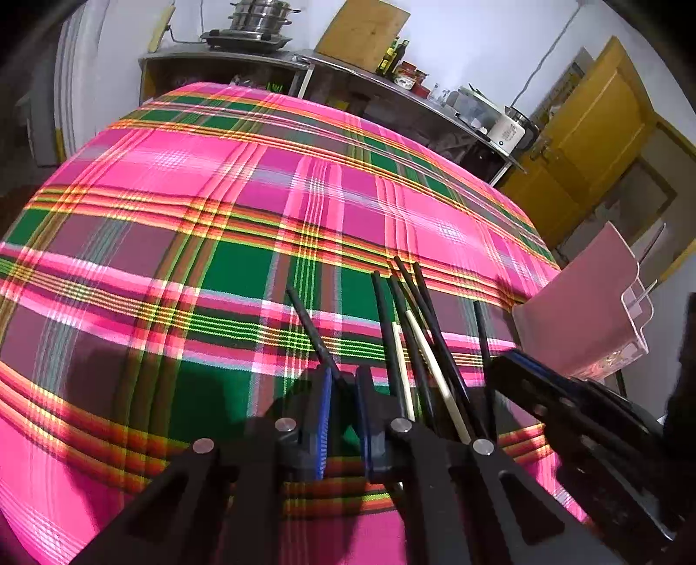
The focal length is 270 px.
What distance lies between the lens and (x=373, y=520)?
0.097 meters

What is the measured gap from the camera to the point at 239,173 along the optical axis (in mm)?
183

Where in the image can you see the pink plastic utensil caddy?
(583,304)

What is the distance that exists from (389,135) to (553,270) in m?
0.374

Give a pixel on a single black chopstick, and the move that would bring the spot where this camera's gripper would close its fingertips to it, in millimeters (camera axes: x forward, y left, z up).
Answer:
(311, 328), offset (9, 17, 22)

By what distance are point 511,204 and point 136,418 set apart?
0.677 meters

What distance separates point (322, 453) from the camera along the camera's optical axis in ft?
0.238

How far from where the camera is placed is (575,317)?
164 millimetres

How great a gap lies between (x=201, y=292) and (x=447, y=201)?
29.1cm

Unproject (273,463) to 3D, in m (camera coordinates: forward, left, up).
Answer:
(0.061, 0.019, -0.043)

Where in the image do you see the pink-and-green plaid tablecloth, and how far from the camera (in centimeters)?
(218, 209), 15.6 centimeters

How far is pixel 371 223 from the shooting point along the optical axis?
20.6 centimetres

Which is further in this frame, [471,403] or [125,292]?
[471,403]

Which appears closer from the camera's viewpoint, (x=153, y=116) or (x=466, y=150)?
(x=153, y=116)

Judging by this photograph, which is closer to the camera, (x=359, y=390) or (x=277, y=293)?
(x=359, y=390)

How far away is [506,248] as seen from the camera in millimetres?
307

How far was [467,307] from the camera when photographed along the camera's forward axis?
0.200 meters

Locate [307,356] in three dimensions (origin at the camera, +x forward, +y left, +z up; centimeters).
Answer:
(13.1, 1.9, -2.6)

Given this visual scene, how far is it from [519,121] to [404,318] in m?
1.315

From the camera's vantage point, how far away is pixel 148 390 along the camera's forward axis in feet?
0.296
